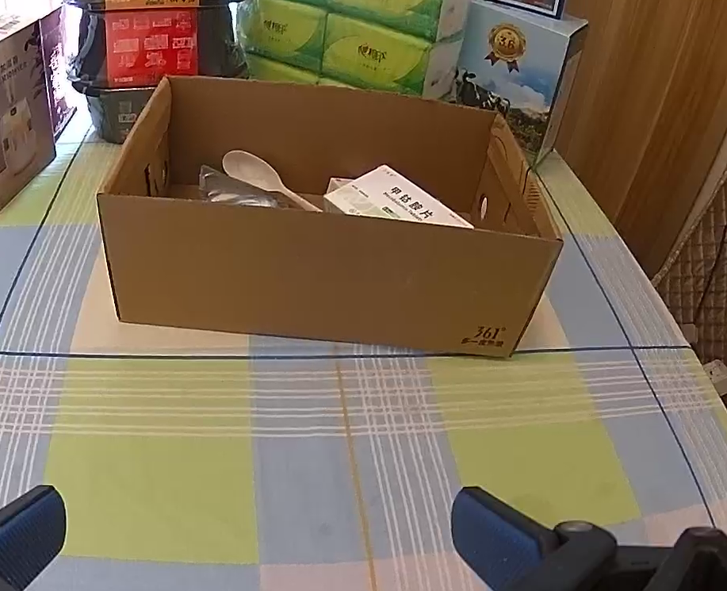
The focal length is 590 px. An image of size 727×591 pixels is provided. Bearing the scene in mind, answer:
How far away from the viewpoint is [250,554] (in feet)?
1.092

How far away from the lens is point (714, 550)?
0.258ft

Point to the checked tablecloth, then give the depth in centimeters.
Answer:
(153, 477), 35.9 centimeters

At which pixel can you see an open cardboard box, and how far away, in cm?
(327,275), 42.4 cm

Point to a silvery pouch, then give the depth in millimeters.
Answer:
[227,187], 533 millimeters

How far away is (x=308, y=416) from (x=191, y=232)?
0.156 m

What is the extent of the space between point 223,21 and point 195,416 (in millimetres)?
438

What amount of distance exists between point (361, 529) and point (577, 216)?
49.0 centimetres

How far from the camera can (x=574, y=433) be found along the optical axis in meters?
0.450

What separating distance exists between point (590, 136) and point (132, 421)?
83.9 cm

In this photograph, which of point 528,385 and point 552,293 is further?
point 552,293

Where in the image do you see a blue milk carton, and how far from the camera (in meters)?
(518, 56), 0.644 meters

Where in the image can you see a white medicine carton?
[397, 205]

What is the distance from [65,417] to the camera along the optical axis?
0.378 m

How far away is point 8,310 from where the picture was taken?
0.439 metres

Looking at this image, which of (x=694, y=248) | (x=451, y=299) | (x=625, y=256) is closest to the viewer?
(x=451, y=299)

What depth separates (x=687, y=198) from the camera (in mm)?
1057

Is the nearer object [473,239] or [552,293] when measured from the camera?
[473,239]

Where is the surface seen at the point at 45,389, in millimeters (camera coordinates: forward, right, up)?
(392, -236, -68)

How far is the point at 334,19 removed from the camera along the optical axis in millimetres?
609

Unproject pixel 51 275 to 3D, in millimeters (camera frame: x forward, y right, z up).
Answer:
(477, -277, 22)

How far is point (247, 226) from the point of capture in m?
0.389
